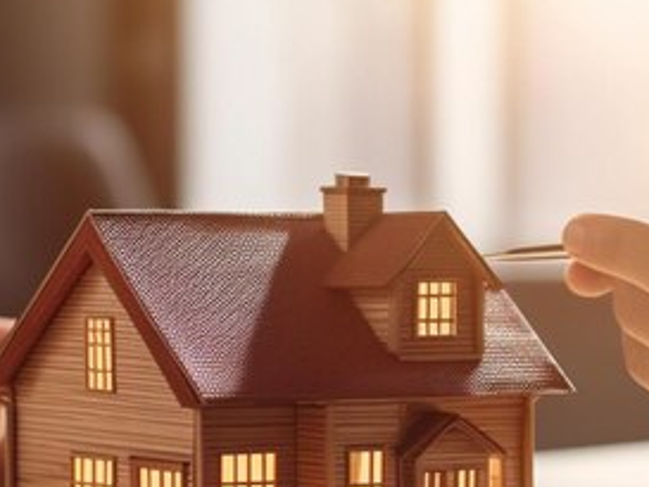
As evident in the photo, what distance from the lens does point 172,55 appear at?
14.4 feet

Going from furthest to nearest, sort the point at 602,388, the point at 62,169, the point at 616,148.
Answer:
1. the point at 616,148
2. the point at 62,169
3. the point at 602,388

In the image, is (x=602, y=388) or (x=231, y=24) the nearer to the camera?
(x=602, y=388)

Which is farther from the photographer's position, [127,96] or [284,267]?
[127,96]

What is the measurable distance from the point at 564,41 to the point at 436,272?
2.46m

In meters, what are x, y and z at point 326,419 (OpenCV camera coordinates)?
(0.00, 0.09, 1.01)

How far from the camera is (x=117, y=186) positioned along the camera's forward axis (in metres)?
2.56

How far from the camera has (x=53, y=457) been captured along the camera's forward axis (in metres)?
1.09

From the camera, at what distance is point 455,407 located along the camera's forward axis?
106cm

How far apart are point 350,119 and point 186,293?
293cm

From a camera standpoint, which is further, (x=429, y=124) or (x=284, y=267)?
(x=429, y=124)

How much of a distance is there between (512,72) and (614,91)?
274mm

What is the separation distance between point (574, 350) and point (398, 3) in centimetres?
227

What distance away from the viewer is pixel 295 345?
1.02 metres

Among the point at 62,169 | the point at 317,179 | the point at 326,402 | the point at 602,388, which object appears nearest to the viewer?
the point at 326,402

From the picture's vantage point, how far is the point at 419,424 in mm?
1041

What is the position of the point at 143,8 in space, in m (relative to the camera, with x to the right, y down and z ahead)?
(-0.40, -0.52, 4.47)

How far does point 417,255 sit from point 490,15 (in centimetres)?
267

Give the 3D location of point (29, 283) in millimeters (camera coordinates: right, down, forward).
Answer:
(-363, 50, 2494)

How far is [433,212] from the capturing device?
1.08 m

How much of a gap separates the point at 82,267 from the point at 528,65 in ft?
8.40

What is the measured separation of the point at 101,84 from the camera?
181 inches

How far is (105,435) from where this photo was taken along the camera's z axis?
1052mm
